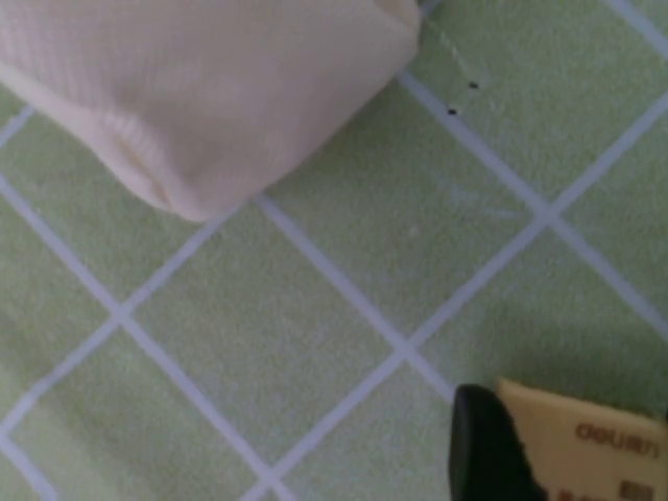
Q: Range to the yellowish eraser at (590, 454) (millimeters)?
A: Around 126 mm.
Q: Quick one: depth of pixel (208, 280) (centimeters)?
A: Around 14.8 cm.
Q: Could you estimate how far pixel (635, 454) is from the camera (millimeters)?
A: Around 125 mm.
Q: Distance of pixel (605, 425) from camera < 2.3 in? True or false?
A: False.
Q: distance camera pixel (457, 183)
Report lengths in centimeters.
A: Around 14.3 cm.
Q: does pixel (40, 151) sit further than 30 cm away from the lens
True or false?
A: False.
